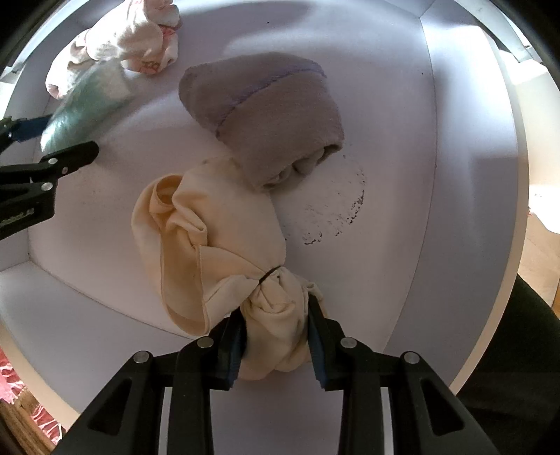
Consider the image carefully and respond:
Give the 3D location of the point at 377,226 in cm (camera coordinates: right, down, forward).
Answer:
(6.5, -0.8, 12.9)

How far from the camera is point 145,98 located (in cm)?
11.9

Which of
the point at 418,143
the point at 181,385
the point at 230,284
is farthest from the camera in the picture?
the point at 418,143

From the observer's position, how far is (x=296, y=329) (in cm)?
9.6

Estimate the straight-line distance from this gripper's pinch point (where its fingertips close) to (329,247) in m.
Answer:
0.044

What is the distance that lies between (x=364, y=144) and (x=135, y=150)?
6.36 inches

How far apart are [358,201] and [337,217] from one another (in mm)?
17

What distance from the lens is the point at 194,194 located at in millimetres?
87

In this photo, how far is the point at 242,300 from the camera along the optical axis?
8.8 cm

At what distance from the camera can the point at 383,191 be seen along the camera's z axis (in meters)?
0.127

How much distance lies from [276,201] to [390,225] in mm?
76

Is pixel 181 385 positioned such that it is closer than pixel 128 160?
Yes

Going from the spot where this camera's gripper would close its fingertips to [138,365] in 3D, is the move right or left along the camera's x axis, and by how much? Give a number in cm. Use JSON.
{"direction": "left", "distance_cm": 5.3}

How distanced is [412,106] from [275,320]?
0.178m

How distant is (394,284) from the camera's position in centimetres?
13.2

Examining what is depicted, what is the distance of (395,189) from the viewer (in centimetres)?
12.7

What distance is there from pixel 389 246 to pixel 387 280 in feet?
0.078

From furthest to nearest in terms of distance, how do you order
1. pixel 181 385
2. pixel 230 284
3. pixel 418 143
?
pixel 418 143
pixel 230 284
pixel 181 385

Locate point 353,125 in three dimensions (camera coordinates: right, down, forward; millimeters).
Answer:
(51, -76, 123)

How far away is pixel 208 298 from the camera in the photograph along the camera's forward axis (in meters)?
0.084

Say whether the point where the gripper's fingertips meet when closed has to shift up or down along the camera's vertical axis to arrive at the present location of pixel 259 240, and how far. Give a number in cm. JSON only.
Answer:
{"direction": "up", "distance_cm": 3.6}

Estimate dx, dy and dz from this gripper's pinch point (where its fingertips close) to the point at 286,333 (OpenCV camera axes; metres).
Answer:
(0.003, 0.006, -0.037)

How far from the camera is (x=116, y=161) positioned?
124 mm

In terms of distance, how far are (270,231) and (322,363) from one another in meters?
0.065

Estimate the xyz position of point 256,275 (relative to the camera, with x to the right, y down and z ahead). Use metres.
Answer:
(-0.009, 0.016, 0.095)

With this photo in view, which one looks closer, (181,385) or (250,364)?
(181,385)
